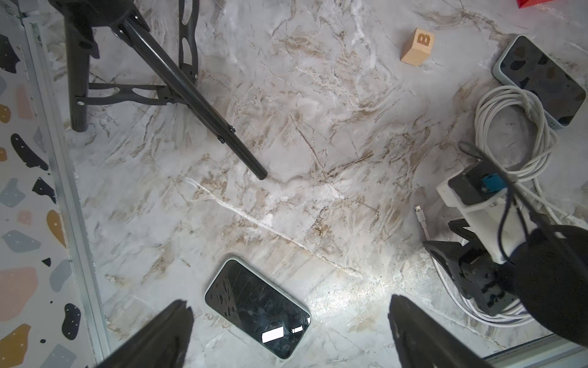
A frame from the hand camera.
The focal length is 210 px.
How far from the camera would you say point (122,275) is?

approx. 29.0 cm

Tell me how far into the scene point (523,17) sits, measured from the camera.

approx. 34.9 cm

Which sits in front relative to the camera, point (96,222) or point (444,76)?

point (96,222)

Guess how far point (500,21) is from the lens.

approx. 34.6 cm

